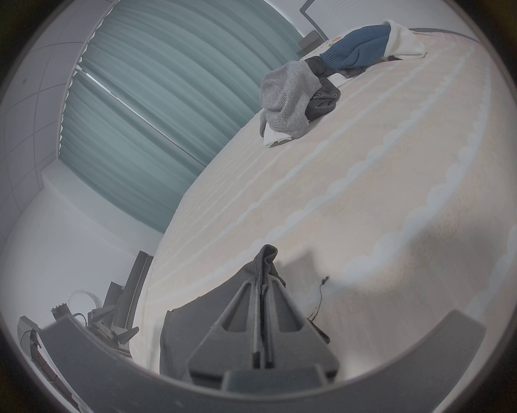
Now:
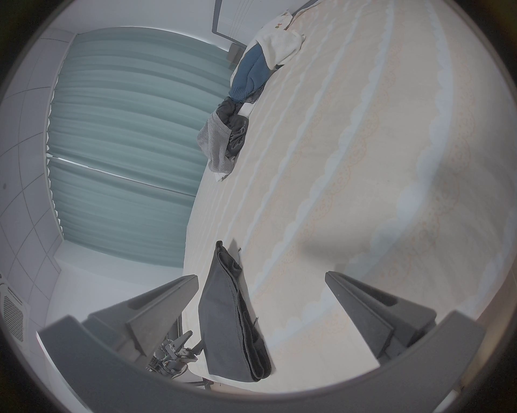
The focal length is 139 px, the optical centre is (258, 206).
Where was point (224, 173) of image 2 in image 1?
[288, 136]
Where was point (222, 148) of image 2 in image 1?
[303, 99]
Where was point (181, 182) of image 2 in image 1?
[198, 145]
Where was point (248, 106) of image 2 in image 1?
[341, 78]
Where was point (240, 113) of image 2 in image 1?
[329, 79]
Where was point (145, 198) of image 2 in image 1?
[153, 147]
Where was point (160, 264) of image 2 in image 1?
[142, 221]
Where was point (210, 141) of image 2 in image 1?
[291, 82]
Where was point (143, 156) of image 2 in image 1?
[170, 102]
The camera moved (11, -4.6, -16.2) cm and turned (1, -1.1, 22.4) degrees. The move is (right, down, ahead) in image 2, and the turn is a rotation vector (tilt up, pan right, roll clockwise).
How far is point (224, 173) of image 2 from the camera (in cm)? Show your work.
Match in image 1: (288, 136)
Lens distortion: too large to triangulate
Depth by eye ≈ 41.7 cm
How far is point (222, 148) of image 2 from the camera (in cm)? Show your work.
Match in image 1: (303, 99)
Lens distortion: too large to triangulate
Depth by eye ≈ 37.1 cm
